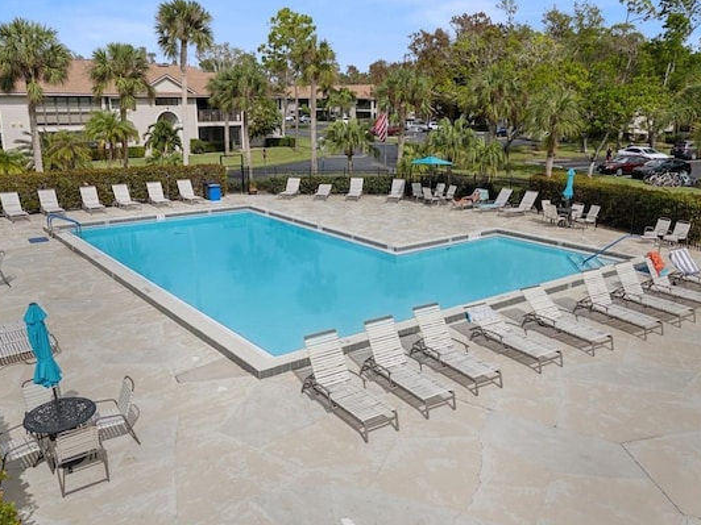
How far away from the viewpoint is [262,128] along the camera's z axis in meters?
54.4

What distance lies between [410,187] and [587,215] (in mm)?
9324

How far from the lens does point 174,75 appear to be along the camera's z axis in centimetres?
5339

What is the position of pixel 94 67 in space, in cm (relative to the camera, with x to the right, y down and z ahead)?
(-1452, -1106, 3297)

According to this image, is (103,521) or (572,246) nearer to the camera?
(103,521)

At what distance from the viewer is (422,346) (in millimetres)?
9885

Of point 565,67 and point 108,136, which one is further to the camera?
point 565,67

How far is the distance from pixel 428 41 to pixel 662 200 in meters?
45.7

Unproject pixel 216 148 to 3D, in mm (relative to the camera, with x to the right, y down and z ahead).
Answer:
(-12675, -10894, 54893)

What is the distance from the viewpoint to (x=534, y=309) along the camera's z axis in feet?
36.4

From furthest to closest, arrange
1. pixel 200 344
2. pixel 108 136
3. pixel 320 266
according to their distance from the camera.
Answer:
pixel 108 136, pixel 320 266, pixel 200 344

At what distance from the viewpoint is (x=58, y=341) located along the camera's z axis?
34.8ft

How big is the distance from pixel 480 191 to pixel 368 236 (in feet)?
24.5

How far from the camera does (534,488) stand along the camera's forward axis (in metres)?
6.37

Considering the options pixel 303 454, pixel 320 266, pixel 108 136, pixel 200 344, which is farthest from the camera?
pixel 108 136

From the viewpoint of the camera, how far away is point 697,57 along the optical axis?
4414 cm

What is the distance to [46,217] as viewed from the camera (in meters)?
22.5

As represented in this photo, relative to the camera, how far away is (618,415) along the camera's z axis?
7901mm

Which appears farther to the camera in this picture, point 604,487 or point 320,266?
point 320,266

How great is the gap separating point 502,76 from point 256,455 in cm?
2692

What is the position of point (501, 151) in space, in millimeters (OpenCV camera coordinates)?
(6605, -4843, 24929)

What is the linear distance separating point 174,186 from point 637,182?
26.1m

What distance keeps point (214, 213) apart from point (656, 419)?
19.9m
